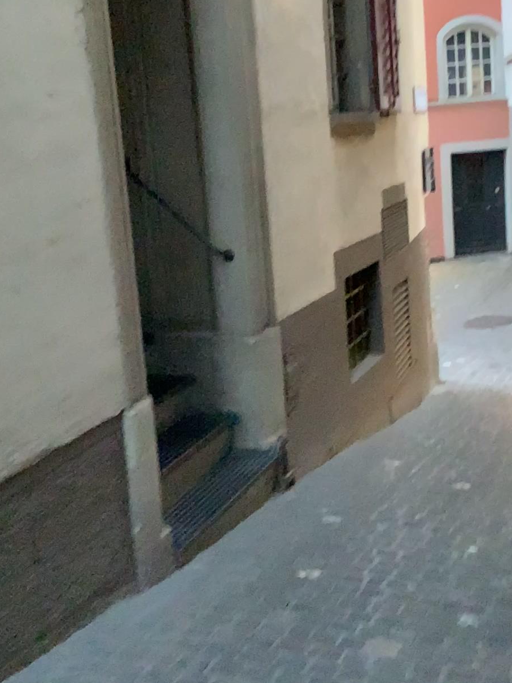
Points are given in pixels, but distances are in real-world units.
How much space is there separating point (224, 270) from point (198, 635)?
6.29 ft

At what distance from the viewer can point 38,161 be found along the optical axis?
9.23ft

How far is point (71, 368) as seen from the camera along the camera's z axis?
302 cm

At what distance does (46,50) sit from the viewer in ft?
9.24

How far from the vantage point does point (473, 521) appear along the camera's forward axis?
4.29 m

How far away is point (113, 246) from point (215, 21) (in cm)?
153

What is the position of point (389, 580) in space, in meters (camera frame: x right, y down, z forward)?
(0.52, 0.92, 3.54)

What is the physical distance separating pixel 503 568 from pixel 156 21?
291cm

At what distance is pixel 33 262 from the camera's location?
2.81m

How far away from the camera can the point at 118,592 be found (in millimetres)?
3293

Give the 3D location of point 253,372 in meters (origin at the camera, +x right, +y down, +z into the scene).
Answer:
(-0.01, 0.15, 4.48)

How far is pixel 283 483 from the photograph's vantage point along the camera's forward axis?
4769 mm

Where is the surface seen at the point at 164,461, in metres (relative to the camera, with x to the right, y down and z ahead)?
(-0.41, 0.55, 4.19)

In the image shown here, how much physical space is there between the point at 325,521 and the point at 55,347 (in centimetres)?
182

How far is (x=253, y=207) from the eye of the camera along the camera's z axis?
4.42m

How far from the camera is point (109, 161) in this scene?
3211 millimetres
